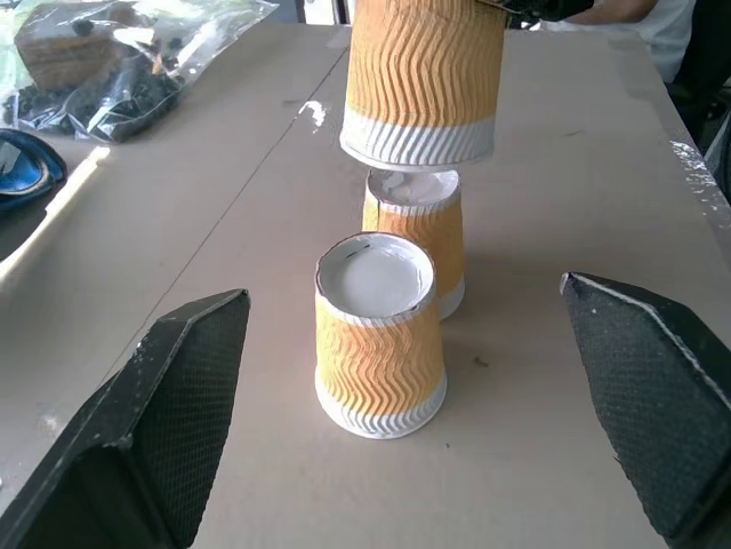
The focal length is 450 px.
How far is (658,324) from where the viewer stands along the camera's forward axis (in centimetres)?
7.1

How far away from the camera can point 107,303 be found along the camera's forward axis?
307 mm

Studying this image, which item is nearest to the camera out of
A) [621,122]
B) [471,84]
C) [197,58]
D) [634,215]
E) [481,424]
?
[471,84]

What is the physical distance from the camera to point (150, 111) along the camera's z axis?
1.549ft

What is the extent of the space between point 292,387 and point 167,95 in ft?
1.317

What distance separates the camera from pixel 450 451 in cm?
22.2

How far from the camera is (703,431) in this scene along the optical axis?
6.1cm

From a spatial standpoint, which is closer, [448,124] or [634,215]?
[448,124]

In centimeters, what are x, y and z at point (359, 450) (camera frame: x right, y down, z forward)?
(-0.3, 8.6, 22.5)

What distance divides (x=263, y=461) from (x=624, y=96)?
0.504 m

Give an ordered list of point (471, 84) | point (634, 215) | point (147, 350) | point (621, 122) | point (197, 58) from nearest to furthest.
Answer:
1. point (147, 350)
2. point (471, 84)
3. point (634, 215)
4. point (621, 122)
5. point (197, 58)

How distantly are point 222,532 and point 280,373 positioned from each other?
8.5 cm

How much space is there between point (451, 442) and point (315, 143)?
0.316m

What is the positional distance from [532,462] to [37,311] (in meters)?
0.324

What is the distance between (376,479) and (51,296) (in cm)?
26.0

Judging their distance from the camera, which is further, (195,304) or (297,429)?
(297,429)

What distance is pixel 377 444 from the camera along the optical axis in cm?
22.7

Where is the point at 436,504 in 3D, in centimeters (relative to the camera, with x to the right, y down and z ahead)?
(3.3, 10.4, 20.5)

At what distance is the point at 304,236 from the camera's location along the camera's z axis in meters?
0.343

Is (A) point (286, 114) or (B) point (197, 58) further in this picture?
(B) point (197, 58)

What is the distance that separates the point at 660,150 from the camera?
403mm

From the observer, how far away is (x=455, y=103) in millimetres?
187

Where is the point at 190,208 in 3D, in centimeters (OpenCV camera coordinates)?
(-14.6, -5.8, 37.7)
